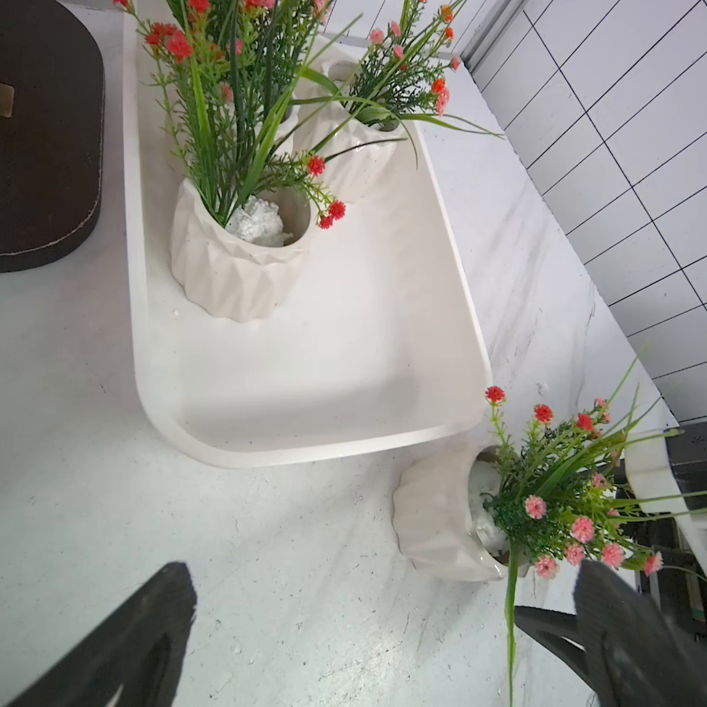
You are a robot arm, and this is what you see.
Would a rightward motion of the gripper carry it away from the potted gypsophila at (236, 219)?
yes
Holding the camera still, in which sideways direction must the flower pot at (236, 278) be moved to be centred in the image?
right
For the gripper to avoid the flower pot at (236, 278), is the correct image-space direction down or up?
down
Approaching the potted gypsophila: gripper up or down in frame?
up
